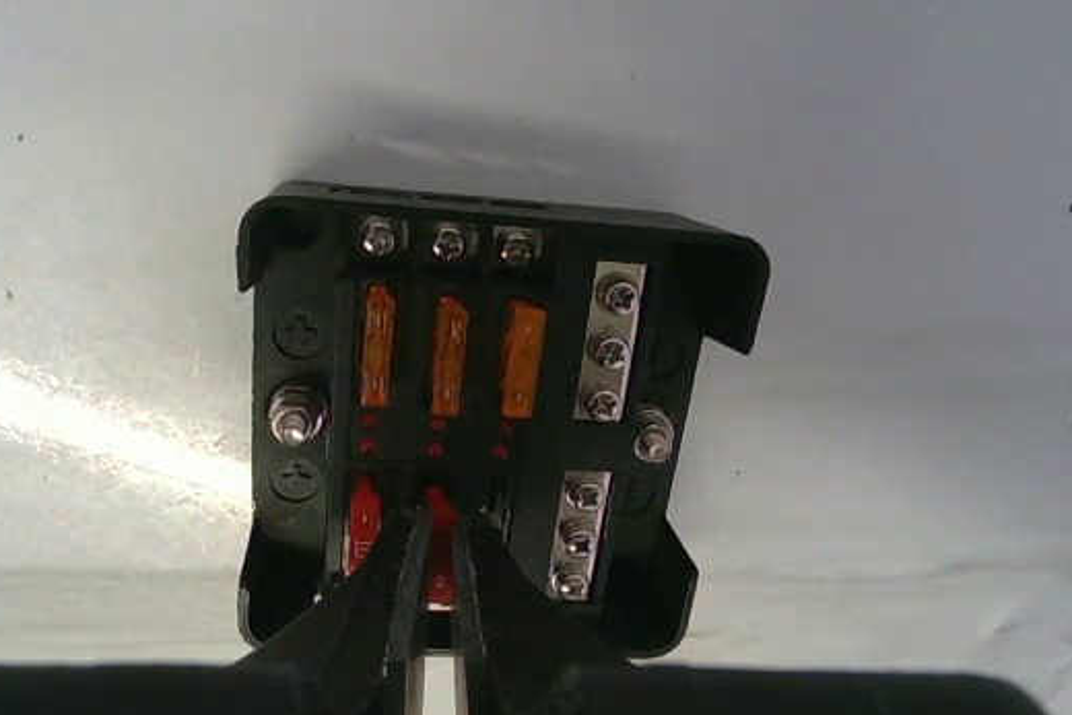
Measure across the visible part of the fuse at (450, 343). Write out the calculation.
Physical size ~ 2.1 cm
Endpoints: (444, 416), (455, 297)
Size in the image = sqrt((455 - 444)**2 + (416 - 297)**2) = 120 px
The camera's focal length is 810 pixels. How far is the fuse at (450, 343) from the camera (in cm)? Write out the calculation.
Distance from the camera = focal length * physical size / size in the image = 810 * 2.1 / 120 = 14.2 cm
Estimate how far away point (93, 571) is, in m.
0.181
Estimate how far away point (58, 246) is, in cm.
15.2
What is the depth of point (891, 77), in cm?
15.6
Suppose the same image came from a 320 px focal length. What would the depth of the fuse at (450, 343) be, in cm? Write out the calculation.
Distance from the camera = focal length * physical size / size in the image = 320 * 2.1 / 120 = 5.6 cm
